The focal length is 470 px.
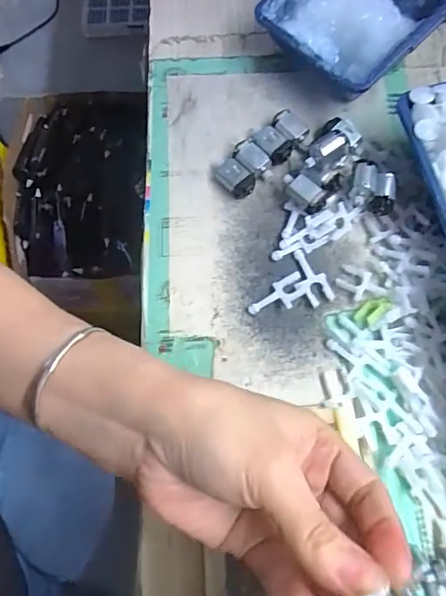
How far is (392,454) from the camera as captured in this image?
27.7 cm

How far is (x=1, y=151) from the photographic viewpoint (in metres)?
0.728

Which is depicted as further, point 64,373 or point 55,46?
point 55,46

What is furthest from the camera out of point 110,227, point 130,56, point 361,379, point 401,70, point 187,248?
point 130,56

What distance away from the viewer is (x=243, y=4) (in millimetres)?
390

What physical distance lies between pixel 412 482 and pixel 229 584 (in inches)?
4.48

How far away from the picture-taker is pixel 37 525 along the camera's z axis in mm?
326

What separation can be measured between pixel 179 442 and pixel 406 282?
19.0 centimetres

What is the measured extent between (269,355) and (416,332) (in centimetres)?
9.5

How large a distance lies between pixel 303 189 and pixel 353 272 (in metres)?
0.067

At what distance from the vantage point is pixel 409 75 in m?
0.366

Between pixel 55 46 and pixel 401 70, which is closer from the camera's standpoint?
pixel 401 70

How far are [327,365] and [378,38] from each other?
252 mm

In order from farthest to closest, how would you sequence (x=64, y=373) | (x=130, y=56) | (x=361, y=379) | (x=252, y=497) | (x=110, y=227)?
(x=130, y=56)
(x=110, y=227)
(x=361, y=379)
(x=64, y=373)
(x=252, y=497)

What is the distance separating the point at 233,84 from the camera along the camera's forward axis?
0.372 m

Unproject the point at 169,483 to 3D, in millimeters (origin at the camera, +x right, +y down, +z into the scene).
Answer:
(-21, 72, 193)

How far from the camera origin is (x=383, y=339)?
0.985 feet

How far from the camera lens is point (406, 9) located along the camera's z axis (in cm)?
36.1

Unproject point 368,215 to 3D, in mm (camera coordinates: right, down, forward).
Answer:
(103, -59, 325)

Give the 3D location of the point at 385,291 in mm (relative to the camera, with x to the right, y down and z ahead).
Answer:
(107, -5, 307)

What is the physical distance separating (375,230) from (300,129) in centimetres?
9.2

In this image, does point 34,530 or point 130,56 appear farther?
point 130,56

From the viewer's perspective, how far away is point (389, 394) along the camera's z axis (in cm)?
29.0
